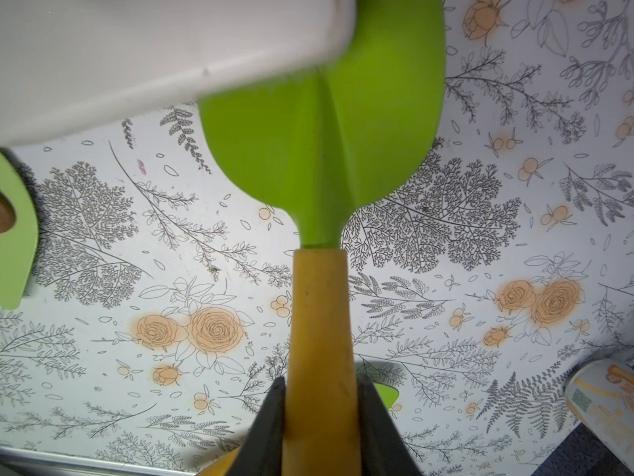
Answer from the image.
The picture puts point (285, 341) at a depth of 208 mm.
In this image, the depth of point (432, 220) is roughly 187 mm.
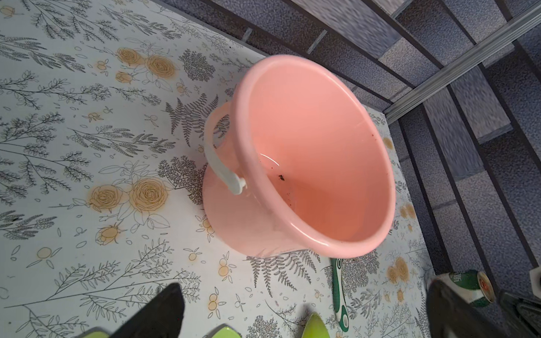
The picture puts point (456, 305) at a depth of 73 mm.
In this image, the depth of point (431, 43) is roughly 589 mm.
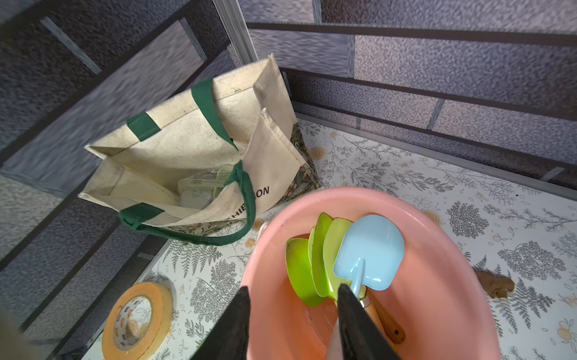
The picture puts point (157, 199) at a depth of 359 mm.
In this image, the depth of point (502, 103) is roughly 323 mm.
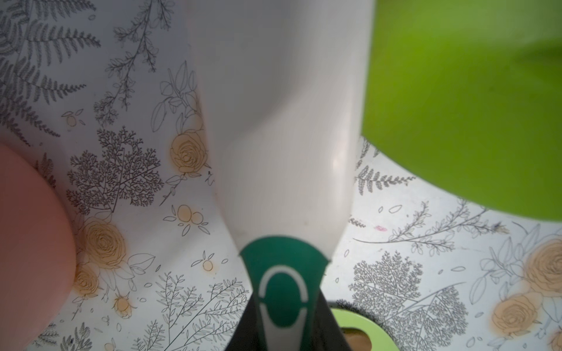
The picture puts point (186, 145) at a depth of 138 mm.
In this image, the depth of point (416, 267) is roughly 137 mm.
